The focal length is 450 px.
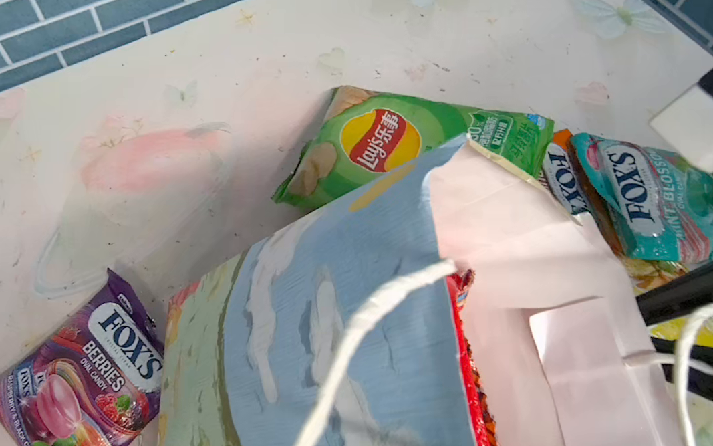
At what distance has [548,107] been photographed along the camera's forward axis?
1.938 ft

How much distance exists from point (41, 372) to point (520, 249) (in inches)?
14.80

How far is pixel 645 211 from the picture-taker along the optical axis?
0.469m

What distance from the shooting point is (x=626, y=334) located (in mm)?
251

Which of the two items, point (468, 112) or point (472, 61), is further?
point (472, 61)

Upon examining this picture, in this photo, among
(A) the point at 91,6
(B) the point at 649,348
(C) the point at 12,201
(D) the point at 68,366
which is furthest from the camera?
(A) the point at 91,6

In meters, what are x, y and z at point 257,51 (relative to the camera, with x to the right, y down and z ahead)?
(-0.131, -0.208, 0.571)

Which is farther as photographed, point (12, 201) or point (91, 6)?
point (91, 6)

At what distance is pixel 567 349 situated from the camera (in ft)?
0.869

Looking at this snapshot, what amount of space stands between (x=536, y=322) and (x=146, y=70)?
504 millimetres

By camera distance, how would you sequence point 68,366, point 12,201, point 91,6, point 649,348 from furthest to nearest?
point 91,6
point 12,201
point 68,366
point 649,348

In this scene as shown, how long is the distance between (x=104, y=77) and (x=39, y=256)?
0.788ft

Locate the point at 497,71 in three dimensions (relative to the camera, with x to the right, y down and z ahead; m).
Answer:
(0.158, -0.170, 0.607)

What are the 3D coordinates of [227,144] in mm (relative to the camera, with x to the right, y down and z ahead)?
(-151, -84, 501)

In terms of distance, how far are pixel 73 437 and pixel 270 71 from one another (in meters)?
0.434

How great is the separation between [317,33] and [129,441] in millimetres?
498

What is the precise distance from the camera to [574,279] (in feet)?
0.824

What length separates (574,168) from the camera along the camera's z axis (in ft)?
1.615

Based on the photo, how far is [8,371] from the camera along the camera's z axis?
0.339m

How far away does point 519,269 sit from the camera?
247mm

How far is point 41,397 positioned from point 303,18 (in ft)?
1.716

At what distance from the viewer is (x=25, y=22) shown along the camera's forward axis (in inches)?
18.56

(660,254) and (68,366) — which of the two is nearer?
(68,366)
